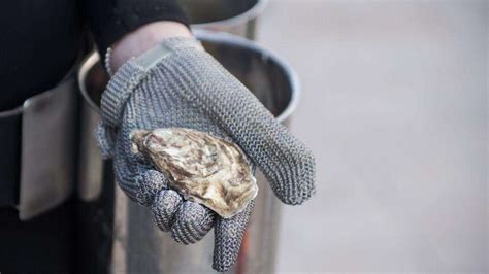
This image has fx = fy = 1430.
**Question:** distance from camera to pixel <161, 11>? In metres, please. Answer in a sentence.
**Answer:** The camera sees pixel <161, 11> at a depth of 1.097 metres.

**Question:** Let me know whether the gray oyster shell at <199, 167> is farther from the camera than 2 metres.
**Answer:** No

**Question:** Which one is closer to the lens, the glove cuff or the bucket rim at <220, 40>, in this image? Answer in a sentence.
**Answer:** Measured from the camera, the closer of the glove cuff and the bucket rim at <220, 40> is the glove cuff.

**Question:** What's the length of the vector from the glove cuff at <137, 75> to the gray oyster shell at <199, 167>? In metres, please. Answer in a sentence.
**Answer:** The distance of the glove cuff at <137, 75> from the gray oyster shell at <199, 167> is about 0.103 metres.

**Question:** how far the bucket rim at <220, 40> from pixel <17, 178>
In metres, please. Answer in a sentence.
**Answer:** The distance separating the bucket rim at <220, 40> and pixel <17, 178> is roughly 0.270 metres.

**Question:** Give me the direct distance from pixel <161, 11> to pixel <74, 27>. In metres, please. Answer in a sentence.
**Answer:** Taking depth into account, pixel <161, 11> and pixel <74, 27> are 0.072 metres apart.

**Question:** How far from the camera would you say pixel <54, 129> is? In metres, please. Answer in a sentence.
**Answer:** Pixel <54, 129> has a depth from the camera of 1.142 metres.

